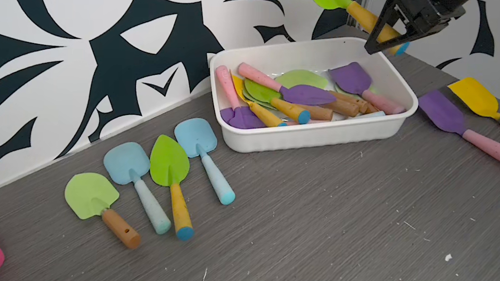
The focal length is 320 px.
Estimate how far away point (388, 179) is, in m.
0.528
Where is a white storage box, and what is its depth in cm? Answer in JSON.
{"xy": [316, 56], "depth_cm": 71.8}
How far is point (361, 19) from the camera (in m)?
0.476
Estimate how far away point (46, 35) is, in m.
0.511
